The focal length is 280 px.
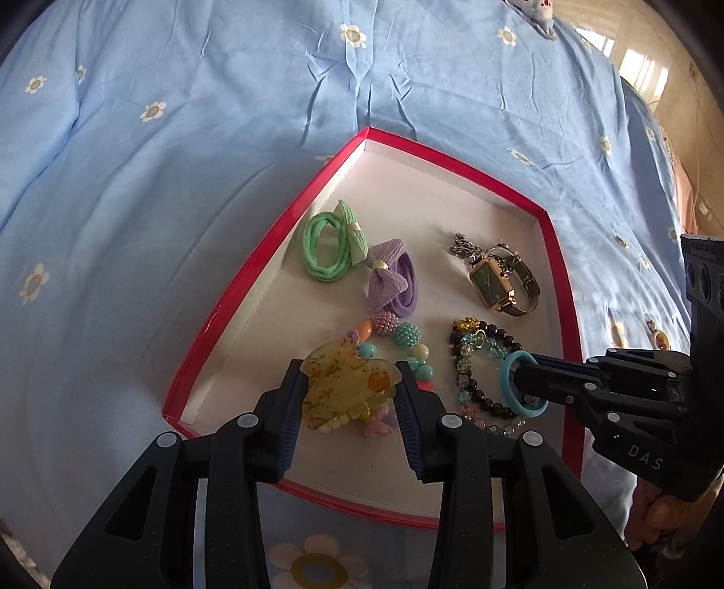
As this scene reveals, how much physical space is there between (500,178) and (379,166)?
0.497ft

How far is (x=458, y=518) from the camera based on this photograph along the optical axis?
1.83 inches

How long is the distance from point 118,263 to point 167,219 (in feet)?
0.170

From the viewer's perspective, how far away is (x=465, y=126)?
0.348 metres

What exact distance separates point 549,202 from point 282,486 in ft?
1.225

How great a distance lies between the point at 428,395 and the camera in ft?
0.312

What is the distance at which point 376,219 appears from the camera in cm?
20.1

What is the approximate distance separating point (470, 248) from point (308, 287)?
0.126m

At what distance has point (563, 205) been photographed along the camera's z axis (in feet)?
0.864

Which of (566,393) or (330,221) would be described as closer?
(566,393)

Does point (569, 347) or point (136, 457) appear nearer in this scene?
point (136, 457)

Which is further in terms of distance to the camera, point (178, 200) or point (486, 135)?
point (486, 135)

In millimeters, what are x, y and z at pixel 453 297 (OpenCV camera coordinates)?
(68, -1, 174)

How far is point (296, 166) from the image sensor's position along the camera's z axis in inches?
8.69

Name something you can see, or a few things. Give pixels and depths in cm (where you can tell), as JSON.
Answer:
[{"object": "blue bedspread", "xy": [182, 137], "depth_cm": 25.4}, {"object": "dark beaded bracelet", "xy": [470, 385]}, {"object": "watch", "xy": [497, 280], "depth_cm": 16.5}, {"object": "red-rimmed tray", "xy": [240, 290], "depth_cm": 12.6}, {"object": "green bow hair tie", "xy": [325, 244]}, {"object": "blue hair tie", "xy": [508, 377]}]

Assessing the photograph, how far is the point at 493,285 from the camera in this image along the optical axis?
0.168 m

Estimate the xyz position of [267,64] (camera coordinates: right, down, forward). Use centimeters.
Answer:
(-11.9, -34.1, 28.8)

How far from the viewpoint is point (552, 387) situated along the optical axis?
4.21 inches
